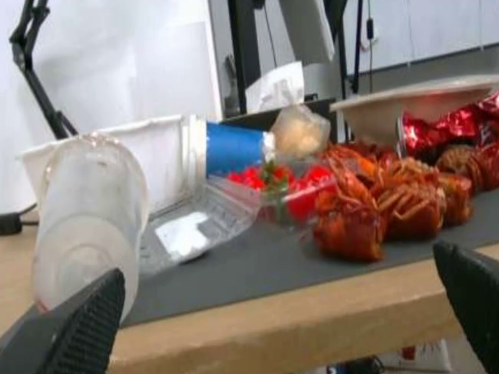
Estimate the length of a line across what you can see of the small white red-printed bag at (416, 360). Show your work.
Real span ≈ 22.7 cm
Opposite edges: (385, 367), (448, 355)
Span in the image = √((448 − 385)² + (367 − 355)²) = 64 px
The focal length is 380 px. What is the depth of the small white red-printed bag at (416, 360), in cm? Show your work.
Distance from the camera = focal length × real span ÷ span in the image = 380 × 22.7 ÷ 64 = 134.8 cm
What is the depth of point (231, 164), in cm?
48.3
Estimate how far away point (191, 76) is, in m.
0.76
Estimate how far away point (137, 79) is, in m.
0.77
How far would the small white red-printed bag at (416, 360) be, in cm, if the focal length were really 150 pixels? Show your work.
Distance from the camera = focal length × real span ÷ span in the image = 150 × 22.7 ÷ 64 = 53.2 cm
